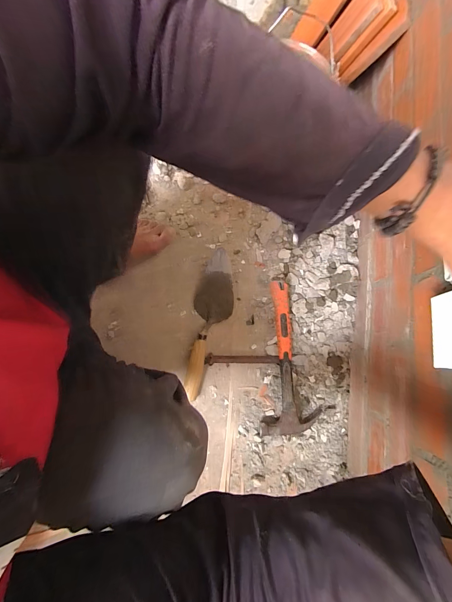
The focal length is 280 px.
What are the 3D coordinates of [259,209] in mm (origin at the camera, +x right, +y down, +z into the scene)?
(79, -216, 668)

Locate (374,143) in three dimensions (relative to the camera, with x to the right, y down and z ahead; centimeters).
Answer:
(8.6, -9.1, 16.1)

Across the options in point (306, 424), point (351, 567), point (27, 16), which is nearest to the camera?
point (27, 16)

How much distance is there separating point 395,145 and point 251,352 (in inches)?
19.36

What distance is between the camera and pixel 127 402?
24.2 cm

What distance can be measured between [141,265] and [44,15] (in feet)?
1.694

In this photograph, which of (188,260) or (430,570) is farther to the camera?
(188,260)

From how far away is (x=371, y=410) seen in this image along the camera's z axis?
1.644 feet

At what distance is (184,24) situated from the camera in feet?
0.518

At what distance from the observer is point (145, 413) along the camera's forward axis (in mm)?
233

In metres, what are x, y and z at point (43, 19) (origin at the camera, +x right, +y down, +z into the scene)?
(-0.091, -0.141, 0.149)

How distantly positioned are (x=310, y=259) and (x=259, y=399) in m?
0.333

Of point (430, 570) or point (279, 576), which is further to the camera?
point (279, 576)

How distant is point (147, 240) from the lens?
623mm

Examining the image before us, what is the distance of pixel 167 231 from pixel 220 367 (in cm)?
32.7

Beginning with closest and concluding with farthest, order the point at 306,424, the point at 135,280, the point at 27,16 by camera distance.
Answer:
the point at 27,16, the point at 306,424, the point at 135,280

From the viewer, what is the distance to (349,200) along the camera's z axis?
176mm

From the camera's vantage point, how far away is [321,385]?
0.584 m

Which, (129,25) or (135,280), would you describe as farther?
(135,280)

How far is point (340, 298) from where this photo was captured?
613 mm

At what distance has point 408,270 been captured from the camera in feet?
1.445

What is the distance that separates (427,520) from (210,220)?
629 millimetres

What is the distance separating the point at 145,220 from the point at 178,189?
11.3cm
